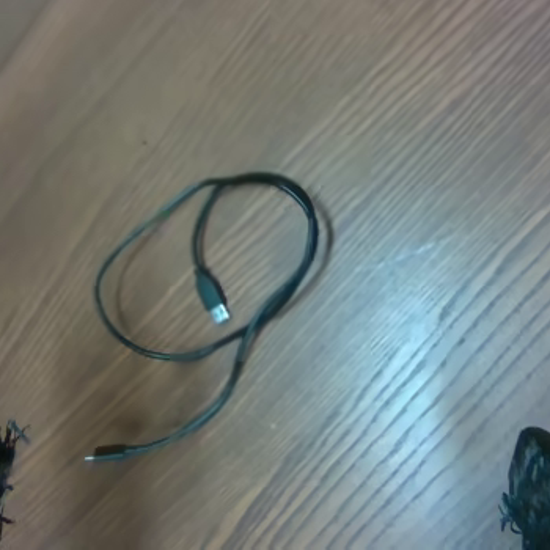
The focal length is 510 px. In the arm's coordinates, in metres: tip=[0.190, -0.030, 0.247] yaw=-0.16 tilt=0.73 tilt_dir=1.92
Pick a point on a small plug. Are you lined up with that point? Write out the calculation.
Small plug: pixel (209, 289)
Going straight down, the gripper lands at: (428, 390)
Gap right in the image ≈ -0.163 m
Gap up in the image ≈ 0.073 m
Image right, in the arm's axes = (cos(yaw), sin(yaw)) = (cos(-0.16), sin(-0.16)) = (0.987, -0.159)
Image up, in the arm's axes = (-sin(yaw), cos(yaw)) = (0.159, 0.987)
Move = gap right × image right + gap up × image up = -0.163 × (0.987, -0.159) + 0.073 × (0.159, 0.987) = (-0.149, 0.098) m
Target = tip + move = (0.190, -0.030) + (-0.149, 0.098) = (0.041, 0.068) m
Distance to move = √((-0.149)² + 0.098²) = 0.178 m
Lined up (within 0.02 m)? 0.178 ≥ 0.02, so no
